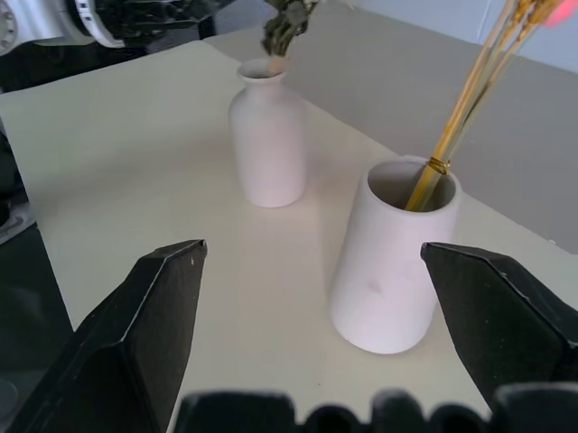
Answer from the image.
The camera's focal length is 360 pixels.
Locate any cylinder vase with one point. (393, 262)
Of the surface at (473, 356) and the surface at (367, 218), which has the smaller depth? the surface at (473, 356)
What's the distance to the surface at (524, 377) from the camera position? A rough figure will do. around 66 millimetres
